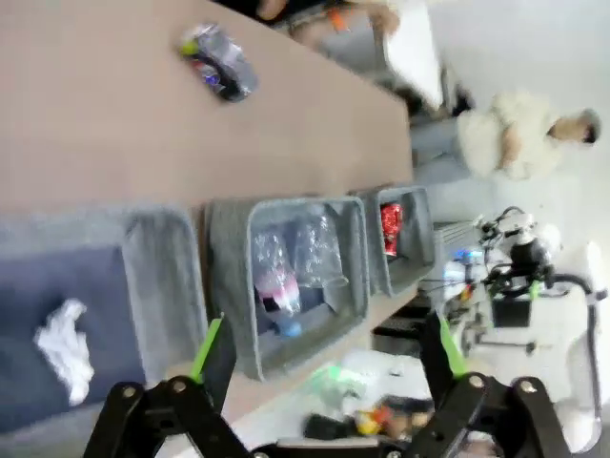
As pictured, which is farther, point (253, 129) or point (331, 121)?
point (331, 121)

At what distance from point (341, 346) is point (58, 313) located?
0.53m

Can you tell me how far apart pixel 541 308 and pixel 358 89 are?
2998 mm

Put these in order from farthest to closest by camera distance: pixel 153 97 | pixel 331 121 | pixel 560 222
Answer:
pixel 560 222 → pixel 331 121 → pixel 153 97

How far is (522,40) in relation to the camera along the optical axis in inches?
82.56

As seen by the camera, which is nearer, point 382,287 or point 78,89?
point 78,89

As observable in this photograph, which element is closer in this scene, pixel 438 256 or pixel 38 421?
pixel 38 421

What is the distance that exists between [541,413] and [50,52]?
43.3 cm

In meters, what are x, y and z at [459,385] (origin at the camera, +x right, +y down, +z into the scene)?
(0.045, 0.045, 0.090)

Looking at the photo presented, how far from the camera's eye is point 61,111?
264mm

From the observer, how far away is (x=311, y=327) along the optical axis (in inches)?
22.50

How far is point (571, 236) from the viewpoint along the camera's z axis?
2763 mm

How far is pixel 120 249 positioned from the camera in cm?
32.1

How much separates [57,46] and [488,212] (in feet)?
12.26

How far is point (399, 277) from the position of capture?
81.6 centimetres

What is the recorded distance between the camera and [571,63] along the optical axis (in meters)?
2.19

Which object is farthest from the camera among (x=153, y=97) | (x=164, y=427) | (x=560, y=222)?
(x=560, y=222)

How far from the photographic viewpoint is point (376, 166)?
2.671 ft

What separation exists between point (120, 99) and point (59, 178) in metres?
0.11

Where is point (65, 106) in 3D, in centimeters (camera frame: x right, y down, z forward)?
(-24.1, -12.7, 26.7)

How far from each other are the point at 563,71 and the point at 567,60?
23.8cm

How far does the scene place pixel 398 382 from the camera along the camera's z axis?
0.83 metres

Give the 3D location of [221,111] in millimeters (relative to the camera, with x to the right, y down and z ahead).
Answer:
(-116, -165, 435)
